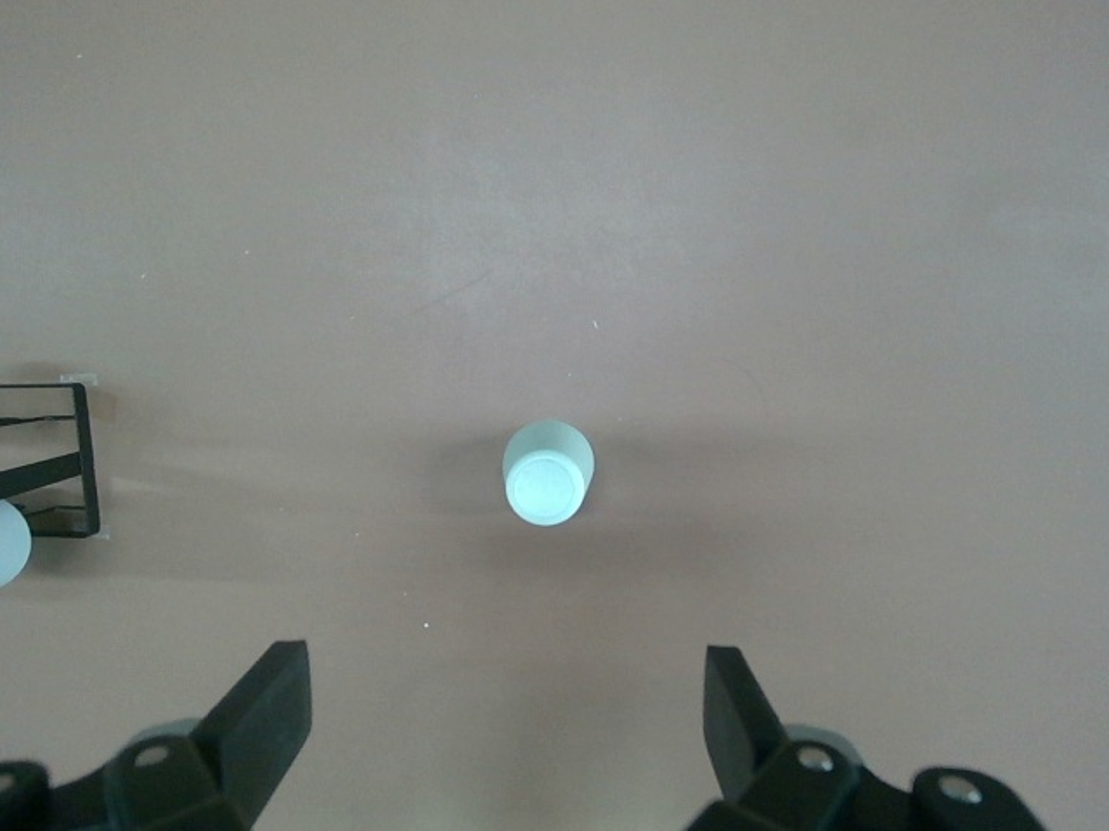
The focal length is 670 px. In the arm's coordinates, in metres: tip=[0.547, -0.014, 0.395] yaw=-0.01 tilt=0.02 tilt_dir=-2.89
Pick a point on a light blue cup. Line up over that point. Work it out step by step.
Light blue cup: pixel (548, 454)
Going straight down, the gripper lands at: (548, 445)
Error right in the picture ≈ 0.001 m
Error up in the picture ≈ -0.004 m
Picture right, in the arm's axes = (cos(yaw), sin(yaw)) = (cos(-0.01), sin(-0.01)) = (1.000, -0.010)
Picture up, in the arm's axes = (-sin(yaw), cos(yaw)) = (0.010, 1.000)
Move = error right · picture right + error up · picture up = 0.001 · (1.000, -0.010) + (-0.004) · (0.010, 1.000) = (0.001, -0.004) m
Target = tip + move = (0.547, -0.014) + (0.001, -0.004) = (0.548, -0.018) m
Distance to move = √(0.001² + (-0.004)²) = 0.004 m
Lined up to begin with (within 0.02 m)? 0.004 < 0.02, so yes
